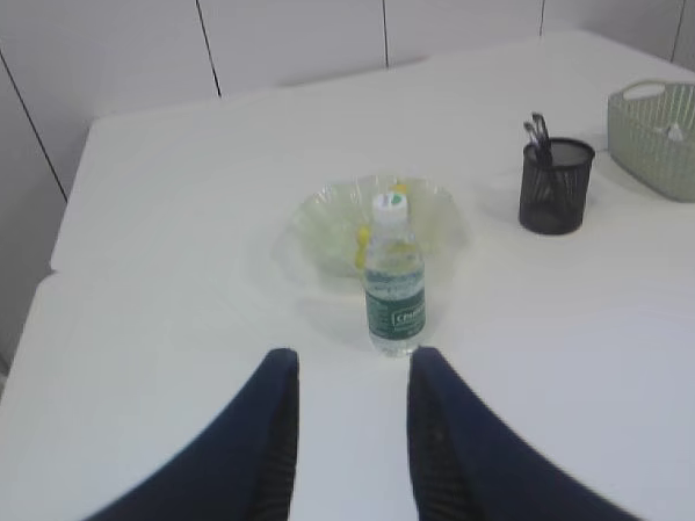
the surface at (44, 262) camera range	142 centimetres
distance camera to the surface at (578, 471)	44 centimetres
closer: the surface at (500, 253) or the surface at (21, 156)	The surface at (500, 253)
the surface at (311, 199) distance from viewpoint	68 centimetres
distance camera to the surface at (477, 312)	59 centimetres
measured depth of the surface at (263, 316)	62 centimetres
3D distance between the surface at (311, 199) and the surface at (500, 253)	23 centimetres
